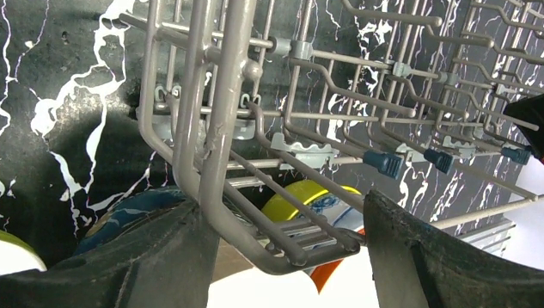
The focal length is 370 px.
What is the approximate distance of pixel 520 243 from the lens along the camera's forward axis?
2.445 ft

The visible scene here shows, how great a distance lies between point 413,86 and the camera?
37.9 cm

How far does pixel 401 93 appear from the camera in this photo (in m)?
0.369

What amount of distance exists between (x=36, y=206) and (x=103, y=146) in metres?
0.049

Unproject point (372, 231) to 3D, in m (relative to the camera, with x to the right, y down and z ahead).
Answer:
(0.035, 0.027, 0.127)

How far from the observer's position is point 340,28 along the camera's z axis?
29.7 cm

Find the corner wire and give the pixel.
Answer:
(282,240)

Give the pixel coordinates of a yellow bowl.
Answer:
[309,196]

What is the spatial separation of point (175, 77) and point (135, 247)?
0.533 feet

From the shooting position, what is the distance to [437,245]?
8.3cm

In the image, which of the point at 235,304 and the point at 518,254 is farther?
the point at 518,254

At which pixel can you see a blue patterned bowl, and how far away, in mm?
(131, 206), 207 mm

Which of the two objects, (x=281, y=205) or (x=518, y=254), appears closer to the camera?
(x=281, y=205)

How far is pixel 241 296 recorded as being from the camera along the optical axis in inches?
6.49

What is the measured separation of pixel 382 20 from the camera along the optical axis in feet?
1.048

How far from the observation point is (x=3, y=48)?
0.185 metres

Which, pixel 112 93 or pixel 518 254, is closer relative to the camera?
pixel 112 93

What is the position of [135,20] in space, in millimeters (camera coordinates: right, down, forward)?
(-76, -75, 211)

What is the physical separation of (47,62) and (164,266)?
0.161m

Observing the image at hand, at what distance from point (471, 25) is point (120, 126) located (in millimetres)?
383
